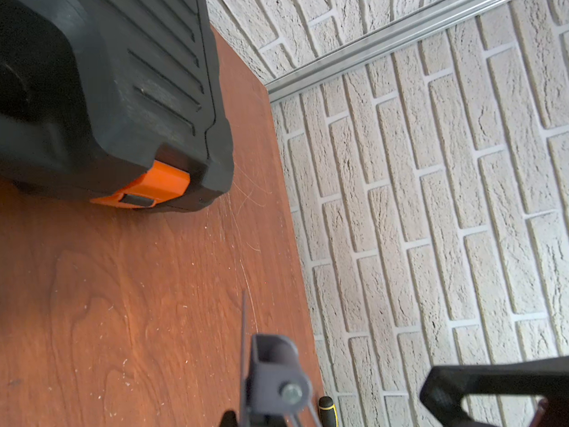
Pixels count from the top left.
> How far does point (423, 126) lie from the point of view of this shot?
It's 609 mm away.
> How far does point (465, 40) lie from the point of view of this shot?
It's 604 mm away.
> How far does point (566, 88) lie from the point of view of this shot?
It's 550 mm away.
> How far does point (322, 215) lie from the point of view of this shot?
It's 651 mm away.
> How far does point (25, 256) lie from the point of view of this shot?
It's 145 mm away.
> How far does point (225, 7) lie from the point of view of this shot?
It's 478 mm away.
